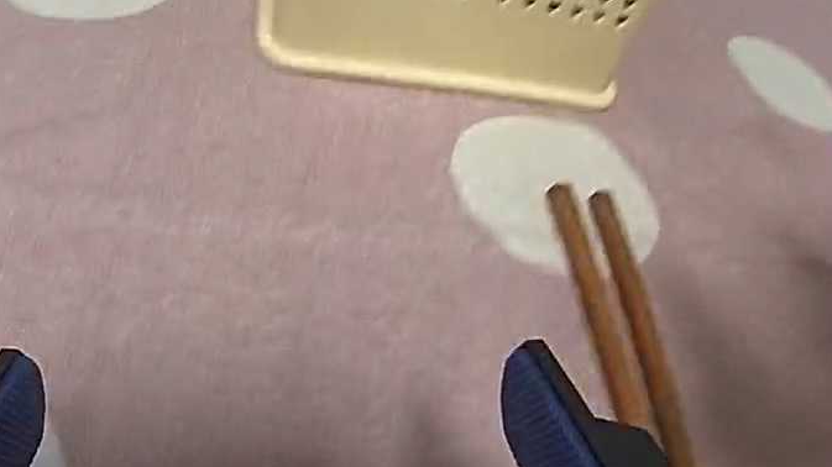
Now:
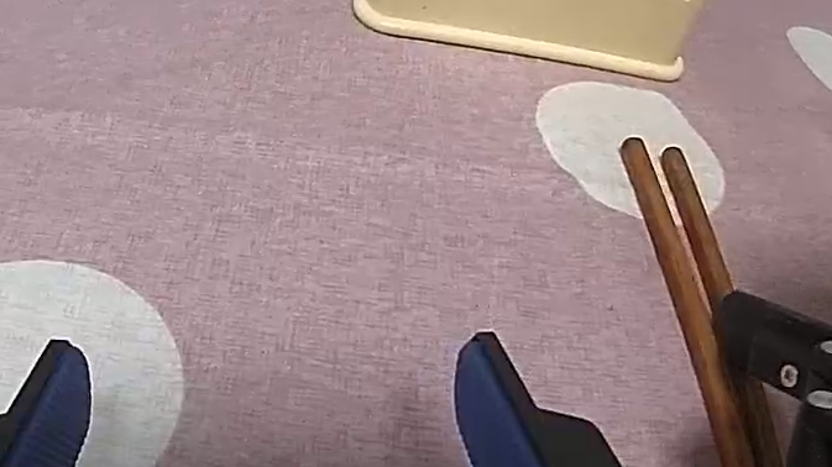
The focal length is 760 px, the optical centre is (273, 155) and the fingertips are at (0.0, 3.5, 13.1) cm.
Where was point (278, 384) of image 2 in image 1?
out of view
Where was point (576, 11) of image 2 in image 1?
[498, 42]
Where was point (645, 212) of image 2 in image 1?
[571, 268]
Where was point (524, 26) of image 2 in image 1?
[442, 59]
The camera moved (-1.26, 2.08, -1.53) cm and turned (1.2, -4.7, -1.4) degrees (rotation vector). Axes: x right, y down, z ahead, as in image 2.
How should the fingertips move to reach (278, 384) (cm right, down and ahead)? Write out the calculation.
Match in image 1: out of view, so can't triangulate
Estimated depth ≈ 15.7 cm
Right of the camera ≈ 0.1 cm
Down from the camera ≈ 4.9 cm
Offset = (right, down, depth) - fingertips = (0.1, 4.9, 15.7) - (0.0, 3.5, 13.1) = (0.1, 1.4, 2.6) cm
Between the fingers? no
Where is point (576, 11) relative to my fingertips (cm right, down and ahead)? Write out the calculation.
Match in image 1: (498, 42)
Lens distortion: too large to triangulate
Estimated depth ≈ 25.0 cm
Right of the camera ≈ 10.7 cm
Down from the camera ≈ -5.1 cm
Offset = (right, down, depth) - fingertips = (10.7, -5.1, 25.0) - (0.0, 3.5, 13.1) = (10.7, -8.6, 11.9) cm
Between the fingers? no
